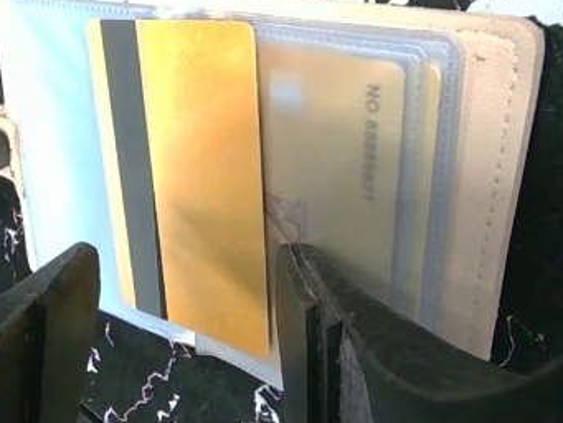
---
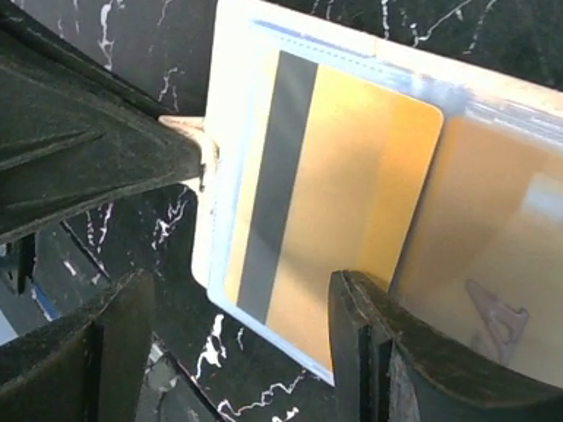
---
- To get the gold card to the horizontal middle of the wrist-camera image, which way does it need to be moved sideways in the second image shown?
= left
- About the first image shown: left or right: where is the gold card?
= left
